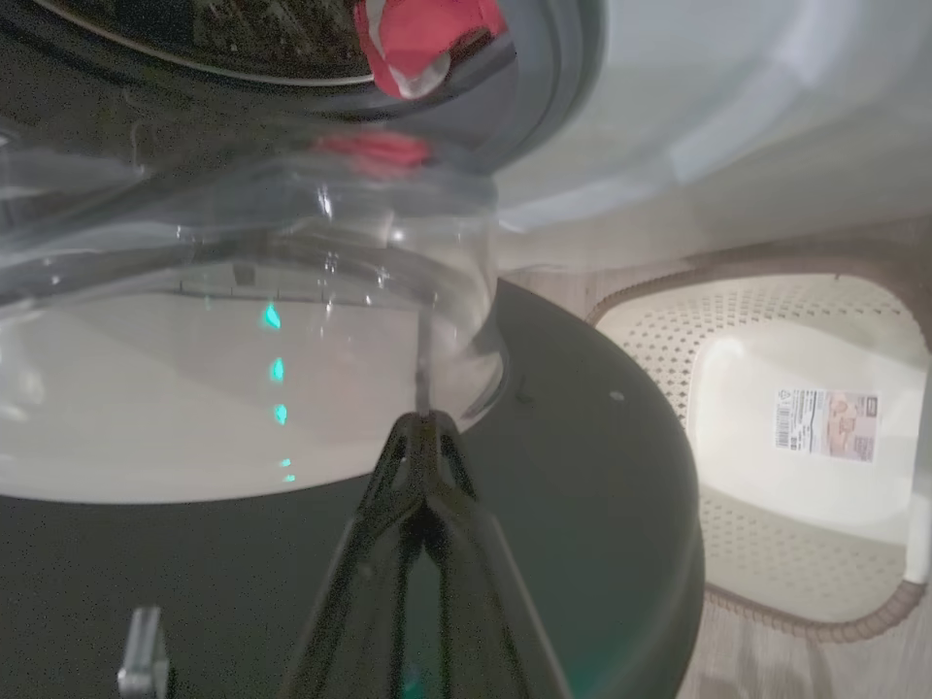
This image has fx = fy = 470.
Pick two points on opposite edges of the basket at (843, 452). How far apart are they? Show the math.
Physical size ≈ 22.2 cm
Opposite edges: (762, 261), (910, 610)
Size in the image = √((910 - 762)² + (610 - 261)²) = 379 px
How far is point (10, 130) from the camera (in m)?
0.274
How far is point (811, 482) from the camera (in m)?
0.420
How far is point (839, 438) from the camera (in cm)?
39.9
